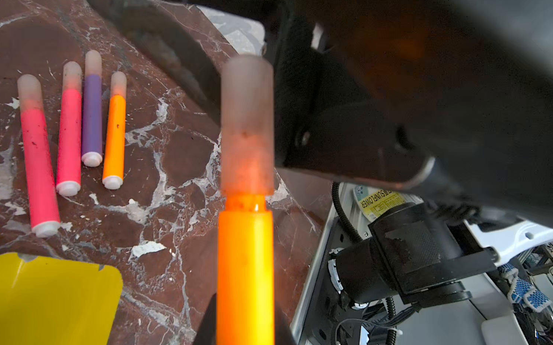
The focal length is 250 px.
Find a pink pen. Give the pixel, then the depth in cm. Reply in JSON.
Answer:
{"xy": [39, 168], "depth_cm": 16.1}

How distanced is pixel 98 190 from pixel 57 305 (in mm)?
86

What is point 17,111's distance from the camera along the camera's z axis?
0.589 feet

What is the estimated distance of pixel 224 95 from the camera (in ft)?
0.22

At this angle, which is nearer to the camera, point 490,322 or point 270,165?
point 270,165

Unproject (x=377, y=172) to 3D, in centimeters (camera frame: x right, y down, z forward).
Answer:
(2.4, 0.0, 6.4)

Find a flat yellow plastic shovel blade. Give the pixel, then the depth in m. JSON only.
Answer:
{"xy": [25, 321], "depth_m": 0.126}

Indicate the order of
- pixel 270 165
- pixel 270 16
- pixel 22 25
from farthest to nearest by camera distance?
pixel 22 25, pixel 270 16, pixel 270 165

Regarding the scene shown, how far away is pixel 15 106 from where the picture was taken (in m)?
0.18

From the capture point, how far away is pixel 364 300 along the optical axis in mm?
315

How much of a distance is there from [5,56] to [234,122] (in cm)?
27.7

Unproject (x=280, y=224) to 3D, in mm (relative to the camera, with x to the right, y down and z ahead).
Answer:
(2, 63, 330)

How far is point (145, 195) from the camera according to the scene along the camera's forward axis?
22.1cm

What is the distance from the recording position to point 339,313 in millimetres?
299

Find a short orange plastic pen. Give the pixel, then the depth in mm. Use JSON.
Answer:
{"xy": [244, 271], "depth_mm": 60}

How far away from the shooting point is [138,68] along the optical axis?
29.6 centimetres

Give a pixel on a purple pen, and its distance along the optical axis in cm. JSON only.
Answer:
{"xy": [92, 114], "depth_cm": 21.0}

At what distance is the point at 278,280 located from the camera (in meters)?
0.28

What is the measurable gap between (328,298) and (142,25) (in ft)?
1.02

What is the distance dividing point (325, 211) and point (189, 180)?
0.782ft

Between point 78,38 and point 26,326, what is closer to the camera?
point 26,326
